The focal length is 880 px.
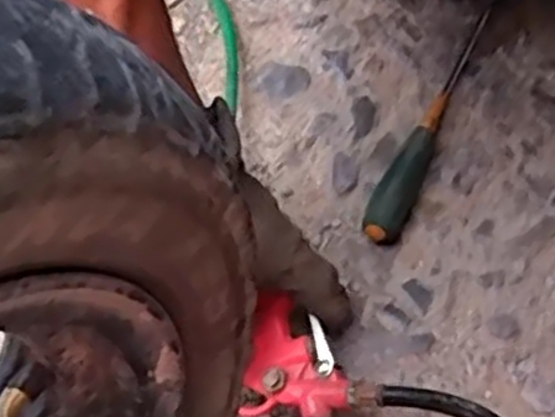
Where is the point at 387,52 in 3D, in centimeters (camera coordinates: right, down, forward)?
(7.8, -10.8, 62.1)

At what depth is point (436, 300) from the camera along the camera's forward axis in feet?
1.726

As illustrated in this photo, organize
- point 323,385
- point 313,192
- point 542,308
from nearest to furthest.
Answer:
1. point 323,385
2. point 542,308
3. point 313,192

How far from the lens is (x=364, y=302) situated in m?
0.530

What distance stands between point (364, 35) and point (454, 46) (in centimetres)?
6.4

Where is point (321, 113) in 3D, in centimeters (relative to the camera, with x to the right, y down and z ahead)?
(3.2, -6.4, 60.5)

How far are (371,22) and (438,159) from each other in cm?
12.3

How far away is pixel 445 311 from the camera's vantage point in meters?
0.522

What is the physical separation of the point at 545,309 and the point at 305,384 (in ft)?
0.527

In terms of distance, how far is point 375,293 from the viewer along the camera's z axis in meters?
0.532

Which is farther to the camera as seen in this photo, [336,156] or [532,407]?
[336,156]

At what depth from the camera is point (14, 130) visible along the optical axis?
166 millimetres

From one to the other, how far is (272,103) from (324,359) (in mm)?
210

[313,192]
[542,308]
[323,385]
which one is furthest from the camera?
[313,192]

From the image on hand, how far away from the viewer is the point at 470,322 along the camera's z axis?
1.706ft

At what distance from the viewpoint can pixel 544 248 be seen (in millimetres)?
544

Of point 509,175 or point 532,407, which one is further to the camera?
point 509,175

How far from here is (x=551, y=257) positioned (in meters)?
0.542

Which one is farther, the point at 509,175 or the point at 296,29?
the point at 296,29

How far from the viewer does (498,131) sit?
582 millimetres

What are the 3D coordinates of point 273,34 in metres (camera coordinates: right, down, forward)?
(-0.001, -0.123, 0.643)

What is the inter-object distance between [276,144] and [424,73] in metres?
0.113
